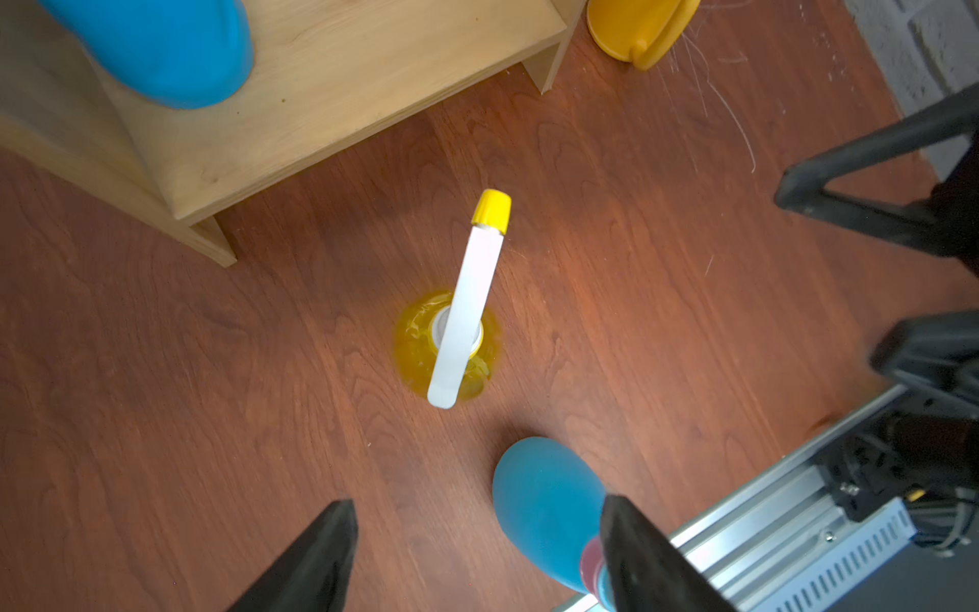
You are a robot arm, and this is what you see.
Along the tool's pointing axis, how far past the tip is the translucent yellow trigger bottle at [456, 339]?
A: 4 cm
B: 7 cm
B: 7 cm
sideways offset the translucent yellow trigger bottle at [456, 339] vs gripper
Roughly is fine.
Left by 1 cm
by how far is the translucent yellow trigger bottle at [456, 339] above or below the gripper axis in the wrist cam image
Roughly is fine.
Up by 1 cm
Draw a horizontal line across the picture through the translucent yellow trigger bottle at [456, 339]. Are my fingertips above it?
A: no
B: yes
A: no
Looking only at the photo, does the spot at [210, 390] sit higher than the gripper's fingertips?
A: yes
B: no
A: yes
